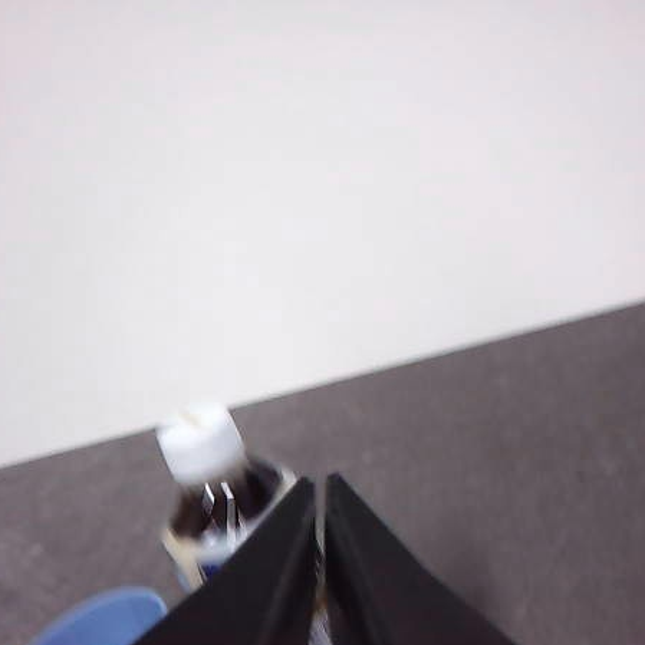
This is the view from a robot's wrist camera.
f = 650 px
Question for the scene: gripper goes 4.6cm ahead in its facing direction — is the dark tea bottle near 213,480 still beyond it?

yes

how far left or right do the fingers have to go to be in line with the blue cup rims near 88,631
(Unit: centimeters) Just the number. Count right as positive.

-11.9

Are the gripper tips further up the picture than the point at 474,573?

yes

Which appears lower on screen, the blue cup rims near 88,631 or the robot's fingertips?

the blue cup rims near 88,631

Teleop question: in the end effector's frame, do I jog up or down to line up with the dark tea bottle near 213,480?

down

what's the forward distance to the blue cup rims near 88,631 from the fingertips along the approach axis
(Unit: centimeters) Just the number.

15.6

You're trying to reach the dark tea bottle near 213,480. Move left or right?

left

